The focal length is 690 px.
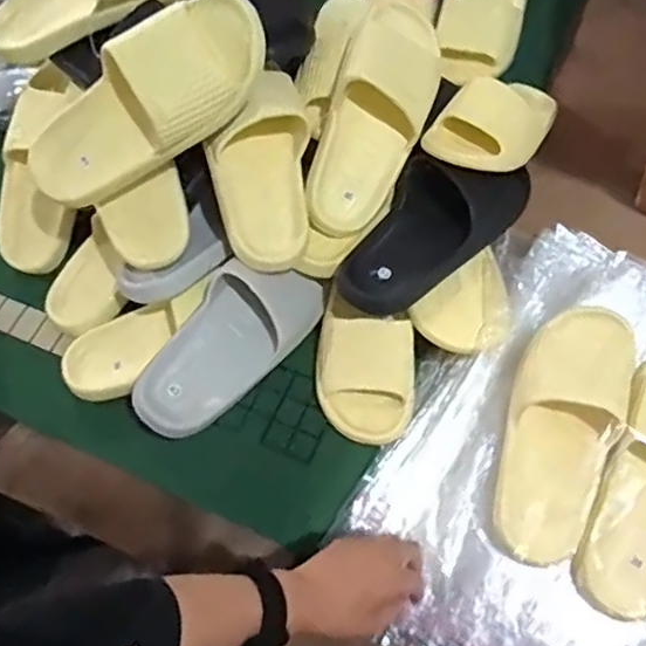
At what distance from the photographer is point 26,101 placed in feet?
2.602

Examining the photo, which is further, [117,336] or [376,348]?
[117,336]

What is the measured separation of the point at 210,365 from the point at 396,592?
0.920ft

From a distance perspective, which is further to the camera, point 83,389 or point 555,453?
point 83,389

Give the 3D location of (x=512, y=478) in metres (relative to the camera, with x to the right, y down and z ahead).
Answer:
(0.175, 0.143, 0.624)

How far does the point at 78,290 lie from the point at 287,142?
299mm

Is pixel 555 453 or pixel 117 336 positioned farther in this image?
pixel 117 336

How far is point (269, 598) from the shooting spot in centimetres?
51.2

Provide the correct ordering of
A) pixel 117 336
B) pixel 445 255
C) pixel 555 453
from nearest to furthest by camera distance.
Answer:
pixel 555 453 < pixel 445 255 < pixel 117 336

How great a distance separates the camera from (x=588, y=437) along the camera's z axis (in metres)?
0.606

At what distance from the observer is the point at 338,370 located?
27.79 inches

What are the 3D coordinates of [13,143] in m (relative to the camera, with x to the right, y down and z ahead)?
(-0.344, -0.202, 0.797)

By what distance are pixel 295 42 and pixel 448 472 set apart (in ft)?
1.600

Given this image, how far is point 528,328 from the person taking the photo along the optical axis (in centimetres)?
69.6

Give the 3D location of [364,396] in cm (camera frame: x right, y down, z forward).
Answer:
(4.5, 7.5, 70.6)

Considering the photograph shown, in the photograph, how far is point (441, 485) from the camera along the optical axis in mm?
667

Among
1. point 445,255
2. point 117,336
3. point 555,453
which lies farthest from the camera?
point 117,336

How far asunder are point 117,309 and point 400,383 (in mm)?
336

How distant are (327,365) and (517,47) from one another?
1.630 ft

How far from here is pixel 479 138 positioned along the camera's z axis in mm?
720

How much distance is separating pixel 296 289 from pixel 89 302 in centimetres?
25.4

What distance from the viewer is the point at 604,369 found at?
24.54 inches

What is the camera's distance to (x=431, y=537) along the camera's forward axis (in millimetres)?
646
